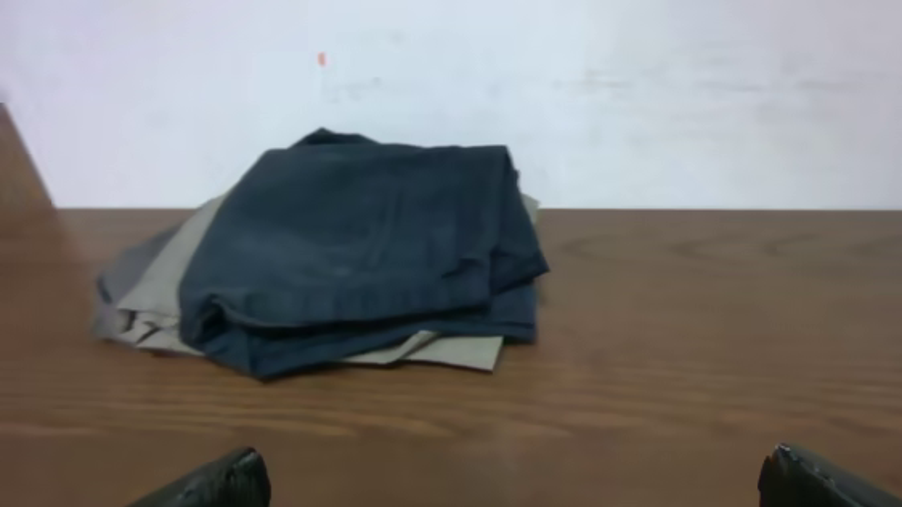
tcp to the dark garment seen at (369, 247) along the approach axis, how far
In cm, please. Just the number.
29.0
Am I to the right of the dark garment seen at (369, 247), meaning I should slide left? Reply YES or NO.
YES.
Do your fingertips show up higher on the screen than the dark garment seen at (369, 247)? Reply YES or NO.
NO.
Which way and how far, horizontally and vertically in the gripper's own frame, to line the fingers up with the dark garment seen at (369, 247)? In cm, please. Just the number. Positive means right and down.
[-11.0, 7.0]
